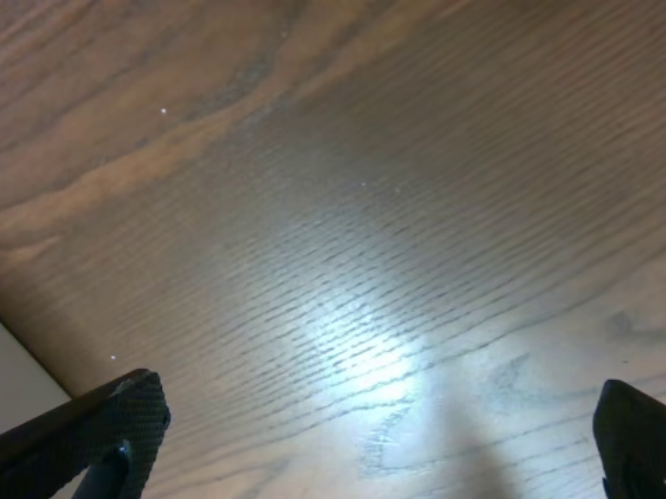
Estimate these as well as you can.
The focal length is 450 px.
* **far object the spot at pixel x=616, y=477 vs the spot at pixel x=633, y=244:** the spot at pixel x=633, y=244
